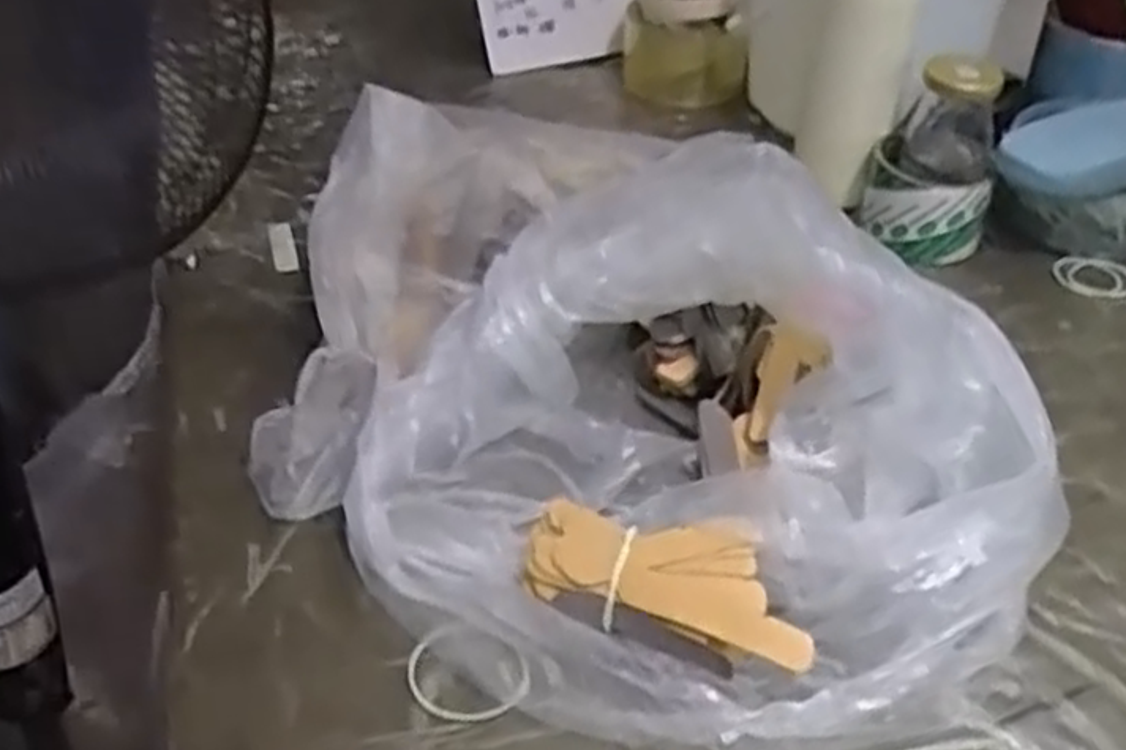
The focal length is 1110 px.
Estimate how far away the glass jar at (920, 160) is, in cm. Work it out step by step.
Endpoints: (961, 54), (909, 264)
Actual size ≈ 14.3 cm
Size in pixels = √((961 − 909)² + (264 − 54)²) = 216 px
Distance from the camera = focal length × actual size / size in pixels = 1110 × 14.3 / 216 = 73.5 cm
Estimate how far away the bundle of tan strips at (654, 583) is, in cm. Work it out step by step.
Endpoints: (525, 574), (815, 642)
Actual size ≈ 13.1 cm
Size in pixels = √((815 − 525)² + (642 − 574)²) = 298 px
Distance from the camera = focal length × actual size / size in pixels = 1110 × 13.1 / 298 = 48.8 cm
